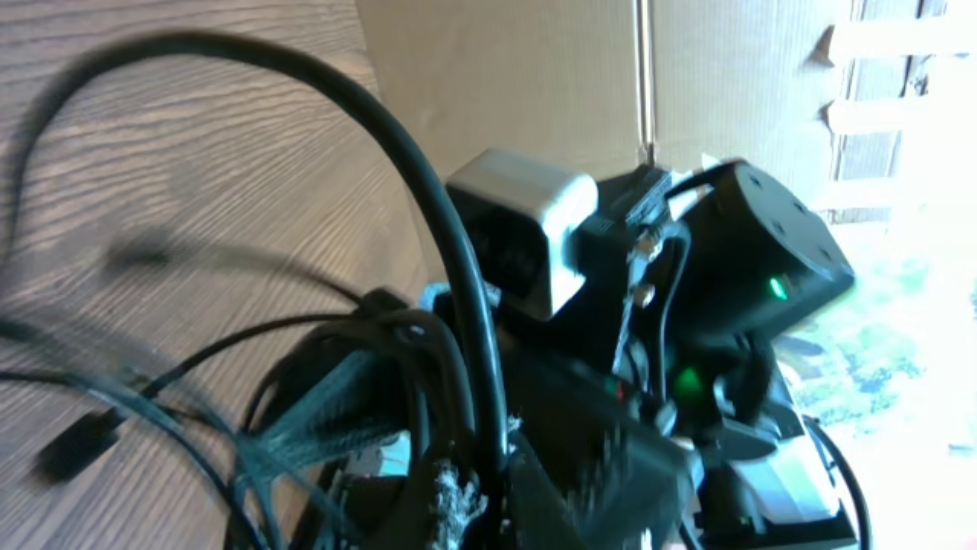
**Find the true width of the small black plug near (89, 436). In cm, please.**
Roughly 2.2 cm

